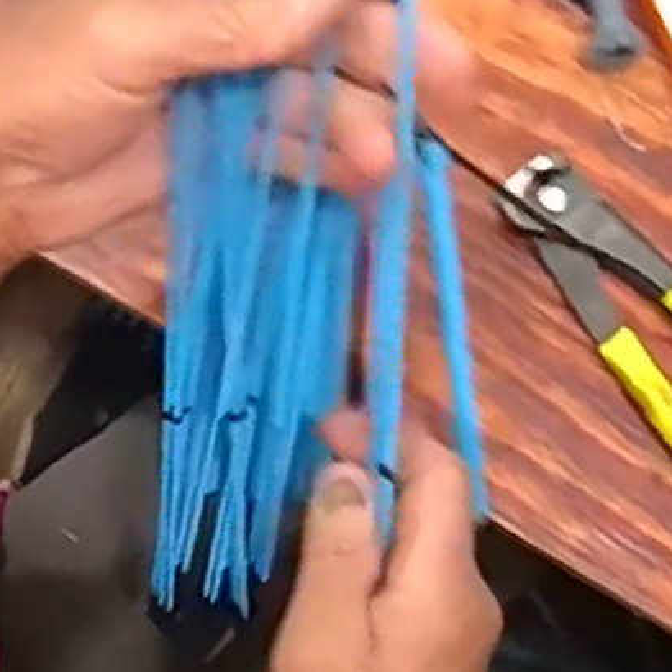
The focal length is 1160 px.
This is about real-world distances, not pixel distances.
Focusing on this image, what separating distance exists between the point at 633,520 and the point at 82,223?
0.750ft

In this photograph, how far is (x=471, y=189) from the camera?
0.460 metres

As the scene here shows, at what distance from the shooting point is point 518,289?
0.457m

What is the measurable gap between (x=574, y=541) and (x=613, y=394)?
6.0 centimetres

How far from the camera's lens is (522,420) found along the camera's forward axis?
444 mm

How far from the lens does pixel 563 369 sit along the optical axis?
1.475ft

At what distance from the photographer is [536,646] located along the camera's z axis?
3.798 ft

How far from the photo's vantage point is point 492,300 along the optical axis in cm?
45.7

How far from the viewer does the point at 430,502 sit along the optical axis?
0.356 metres

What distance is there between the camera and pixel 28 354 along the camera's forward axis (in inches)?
44.65

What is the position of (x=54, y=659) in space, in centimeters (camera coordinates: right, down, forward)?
(-13.9, 16.1, 56.1)

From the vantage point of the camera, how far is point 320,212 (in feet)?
1.206

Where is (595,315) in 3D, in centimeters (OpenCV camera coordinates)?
(9.9, -0.7, 44.9)

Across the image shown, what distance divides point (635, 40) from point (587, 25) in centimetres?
2.6

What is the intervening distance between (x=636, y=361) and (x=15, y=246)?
233mm

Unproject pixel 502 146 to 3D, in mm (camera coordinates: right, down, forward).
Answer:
(67, -75, 477)

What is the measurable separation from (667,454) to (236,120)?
21.2 centimetres

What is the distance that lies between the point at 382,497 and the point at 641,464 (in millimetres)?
129
